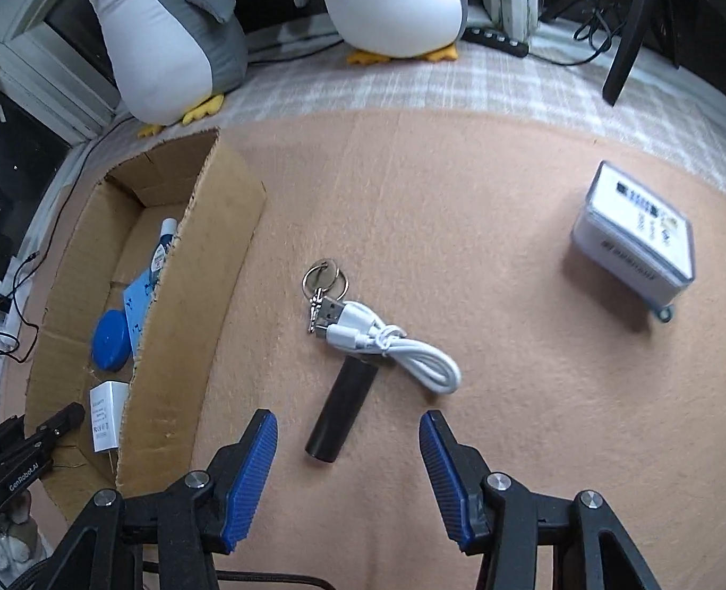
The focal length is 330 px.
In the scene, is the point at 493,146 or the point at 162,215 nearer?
the point at 493,146

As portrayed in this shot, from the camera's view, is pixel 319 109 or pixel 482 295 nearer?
pixel 482 295

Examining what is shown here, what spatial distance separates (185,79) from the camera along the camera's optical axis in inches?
10.33

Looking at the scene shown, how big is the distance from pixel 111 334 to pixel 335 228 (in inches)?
7.52

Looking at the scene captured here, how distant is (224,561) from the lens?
138 millimetres

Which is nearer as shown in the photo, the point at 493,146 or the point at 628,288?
the point at 628,288

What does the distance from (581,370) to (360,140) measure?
20.1 centimetres

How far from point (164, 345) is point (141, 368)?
0.018 m

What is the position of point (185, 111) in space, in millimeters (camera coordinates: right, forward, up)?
(-203, 303, 225)

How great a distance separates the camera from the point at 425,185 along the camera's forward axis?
19.2 centimetres

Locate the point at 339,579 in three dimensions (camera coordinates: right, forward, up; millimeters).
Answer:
(-10, 123, -148)

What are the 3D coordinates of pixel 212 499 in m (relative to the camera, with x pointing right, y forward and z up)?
(-0.038, 0.063, -0.050)

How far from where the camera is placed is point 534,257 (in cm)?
16.0

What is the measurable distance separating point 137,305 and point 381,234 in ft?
0.598

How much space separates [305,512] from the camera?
0.464 feet

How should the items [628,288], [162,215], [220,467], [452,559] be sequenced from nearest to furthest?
[220,467], [452,559], [628,288], [162,215]

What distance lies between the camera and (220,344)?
0.616 ft

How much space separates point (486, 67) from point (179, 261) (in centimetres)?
28.9

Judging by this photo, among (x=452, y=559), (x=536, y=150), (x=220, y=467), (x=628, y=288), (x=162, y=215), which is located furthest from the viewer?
(x=162, y=215)

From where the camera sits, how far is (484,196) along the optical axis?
0.590ft

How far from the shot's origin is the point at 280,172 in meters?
0.227

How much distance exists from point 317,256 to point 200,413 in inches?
4.74

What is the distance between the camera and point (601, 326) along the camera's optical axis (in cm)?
13.8
